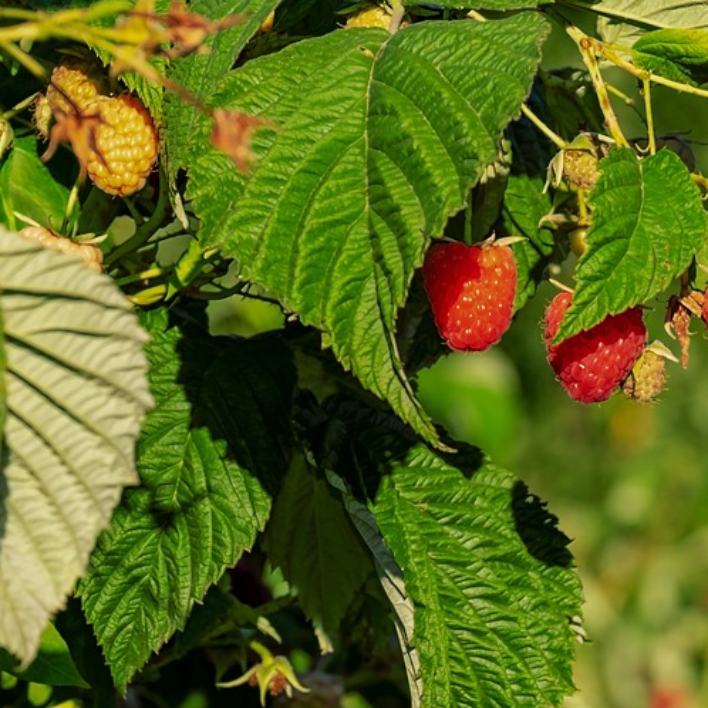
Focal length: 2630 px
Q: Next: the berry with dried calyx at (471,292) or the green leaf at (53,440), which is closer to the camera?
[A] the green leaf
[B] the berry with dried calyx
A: [A]
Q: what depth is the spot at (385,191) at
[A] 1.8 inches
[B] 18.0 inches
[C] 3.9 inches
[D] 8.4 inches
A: [B]
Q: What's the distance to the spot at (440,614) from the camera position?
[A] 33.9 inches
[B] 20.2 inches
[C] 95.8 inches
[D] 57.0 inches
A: [B]
